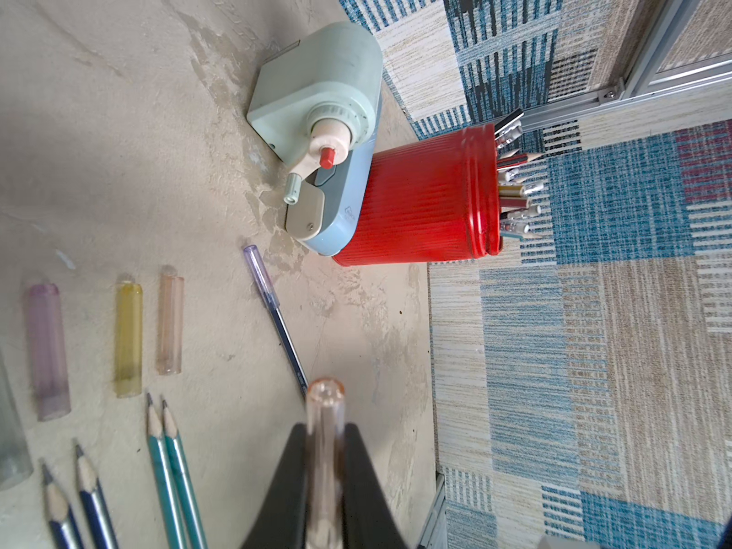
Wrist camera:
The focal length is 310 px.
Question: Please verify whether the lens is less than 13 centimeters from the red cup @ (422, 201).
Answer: No.

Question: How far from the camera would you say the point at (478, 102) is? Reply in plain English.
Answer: From where the picture was taken, the point at (478, 102) is about 65.7 centimeters away.

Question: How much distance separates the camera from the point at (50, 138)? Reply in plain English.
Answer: The point at (50, 138) is at a depth of 10.8 centimeters.

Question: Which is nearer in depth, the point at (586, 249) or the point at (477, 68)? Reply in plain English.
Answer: Of the point at (586, 249) and the point at (477, 68), the shallower in depth is the point at (477, 68).

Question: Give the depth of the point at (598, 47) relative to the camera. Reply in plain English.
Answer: The camera sees the point at (598, 47) at a depth of 54.4 centimeters.

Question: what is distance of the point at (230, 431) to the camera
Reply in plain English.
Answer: The point at (230, 431) appears at a camera distance of 18.2 centimeters.

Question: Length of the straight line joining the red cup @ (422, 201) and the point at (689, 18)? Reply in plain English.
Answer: Measured in 3D, the distance from the red cup @ (422, 201) to the point at (689, 18) is 51.6 centimeters.

